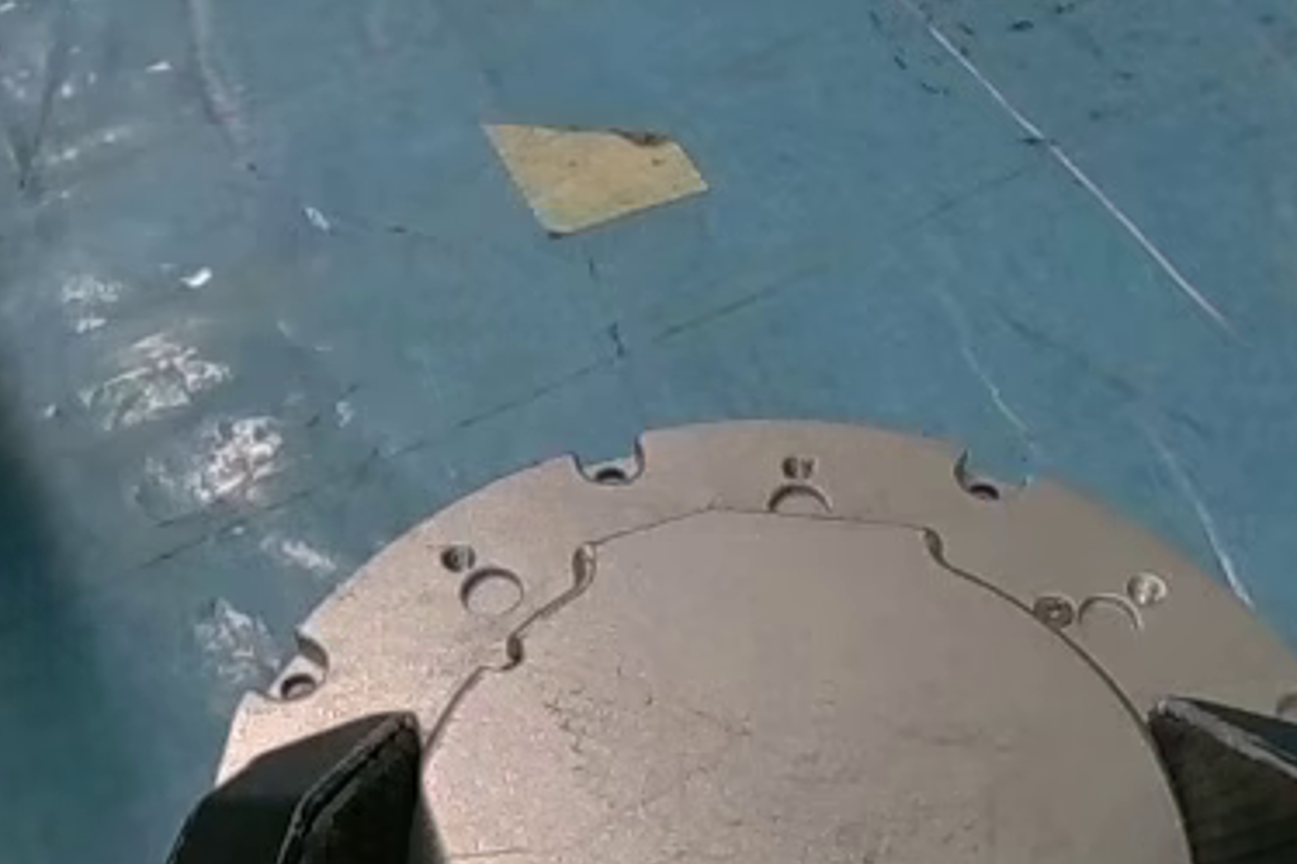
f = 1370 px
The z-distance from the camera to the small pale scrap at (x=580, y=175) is 20.1 centimeters.
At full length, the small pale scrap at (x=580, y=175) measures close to 2.8 centimeters.
